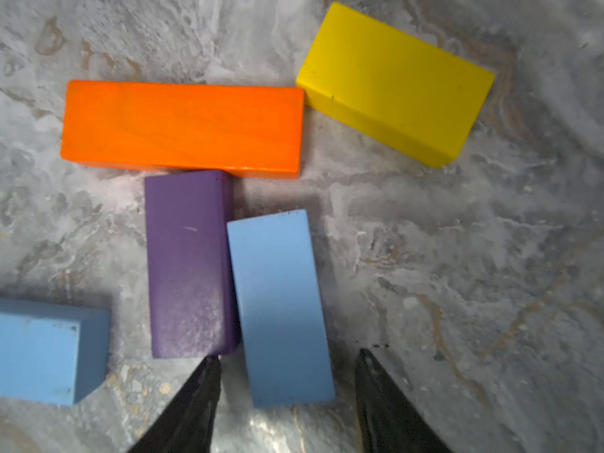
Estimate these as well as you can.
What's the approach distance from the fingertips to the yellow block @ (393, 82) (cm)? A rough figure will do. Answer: 4cm
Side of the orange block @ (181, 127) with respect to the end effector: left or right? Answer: Left
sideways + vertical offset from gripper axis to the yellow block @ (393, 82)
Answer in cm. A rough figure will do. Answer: Right: 3cm and up: 9cm
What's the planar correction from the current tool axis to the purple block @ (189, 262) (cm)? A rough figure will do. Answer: Left: 4cm and up: 4cm
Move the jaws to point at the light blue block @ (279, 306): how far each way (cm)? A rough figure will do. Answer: Left: 0cm and up: 3cm
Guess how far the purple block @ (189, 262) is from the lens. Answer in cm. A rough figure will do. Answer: 9cm
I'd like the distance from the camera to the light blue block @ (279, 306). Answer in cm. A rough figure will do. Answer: 8cm
